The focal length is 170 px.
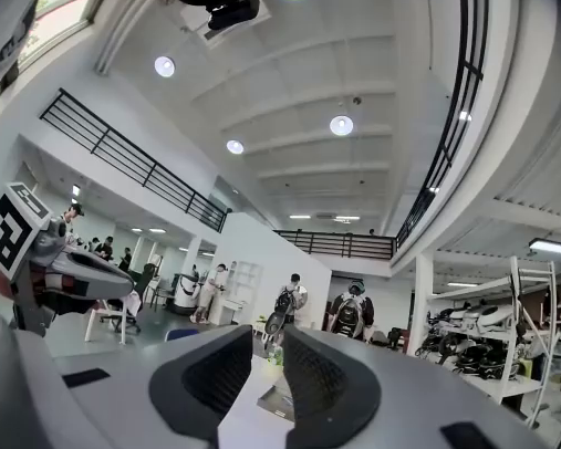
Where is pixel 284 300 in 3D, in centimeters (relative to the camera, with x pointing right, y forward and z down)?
(9.8, 299.7, 145.1)

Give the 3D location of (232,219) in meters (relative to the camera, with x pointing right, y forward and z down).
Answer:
(-1.682, 5.773, -0.193)

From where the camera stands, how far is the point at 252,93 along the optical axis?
14.038 ft

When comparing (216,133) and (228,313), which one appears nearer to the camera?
(228,313)

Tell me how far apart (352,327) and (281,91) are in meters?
5.587

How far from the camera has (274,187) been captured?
26.313ft

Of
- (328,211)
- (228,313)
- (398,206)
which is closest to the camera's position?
(228,313)

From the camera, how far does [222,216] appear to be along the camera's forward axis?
240.46 inches

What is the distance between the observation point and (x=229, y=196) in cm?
769.1

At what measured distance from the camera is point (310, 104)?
4.371 metres

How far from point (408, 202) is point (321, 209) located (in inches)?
161.86

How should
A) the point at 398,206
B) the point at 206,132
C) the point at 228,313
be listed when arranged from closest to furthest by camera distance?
the point at 228,313, the point at 206,132, the point at 398,206

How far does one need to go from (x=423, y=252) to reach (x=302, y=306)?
2.804 meters

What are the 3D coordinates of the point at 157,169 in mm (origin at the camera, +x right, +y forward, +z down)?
(-3352, 3889, -1604)

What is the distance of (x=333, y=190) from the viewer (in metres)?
7.340

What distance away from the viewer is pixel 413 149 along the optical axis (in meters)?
3.705

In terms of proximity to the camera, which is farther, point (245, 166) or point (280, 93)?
point (245, 166)

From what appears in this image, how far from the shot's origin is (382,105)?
12.498ft

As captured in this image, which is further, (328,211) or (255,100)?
(328,211)

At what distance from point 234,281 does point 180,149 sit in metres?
4.401

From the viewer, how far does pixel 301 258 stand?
4.328 metres

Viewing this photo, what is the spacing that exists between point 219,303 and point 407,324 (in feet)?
20.681

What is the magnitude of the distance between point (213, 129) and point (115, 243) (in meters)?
6.847
